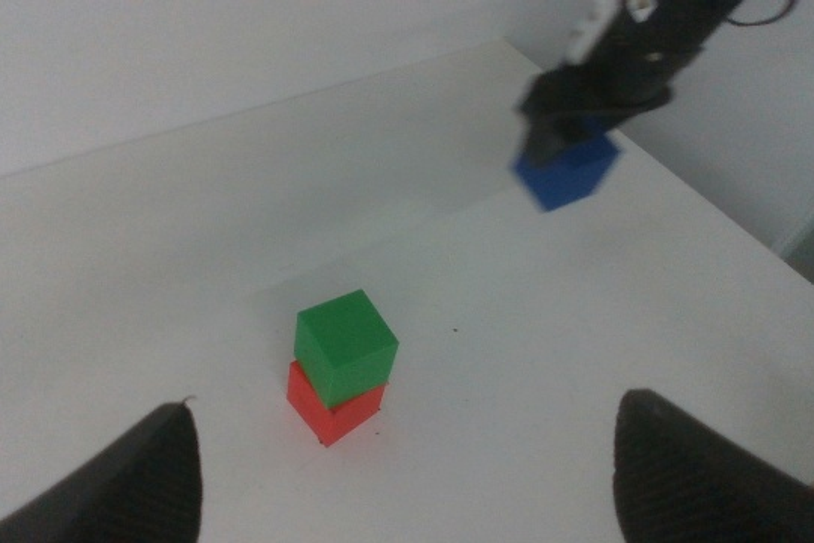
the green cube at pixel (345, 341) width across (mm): 66
